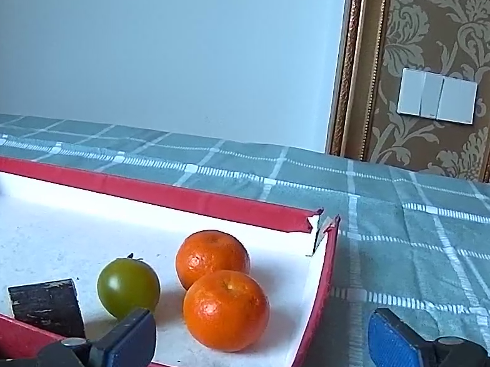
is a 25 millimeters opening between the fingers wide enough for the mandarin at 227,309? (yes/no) no
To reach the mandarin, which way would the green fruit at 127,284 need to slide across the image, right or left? right
